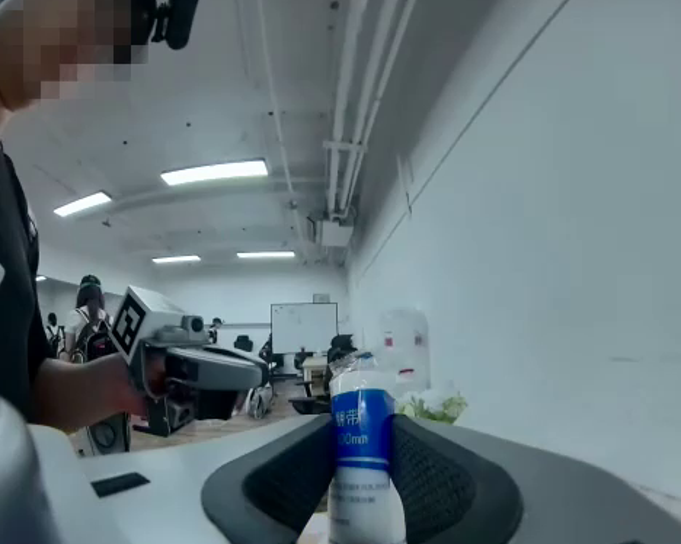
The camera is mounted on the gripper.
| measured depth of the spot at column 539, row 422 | 45.4 cm. |
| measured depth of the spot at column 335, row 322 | 409.9 cm. |
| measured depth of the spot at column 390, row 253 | 226.6 cm. |
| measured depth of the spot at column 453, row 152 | 110.6 cm. |
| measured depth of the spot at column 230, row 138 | 264.8 cm. |
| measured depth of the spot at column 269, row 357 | 492.1 cm. |
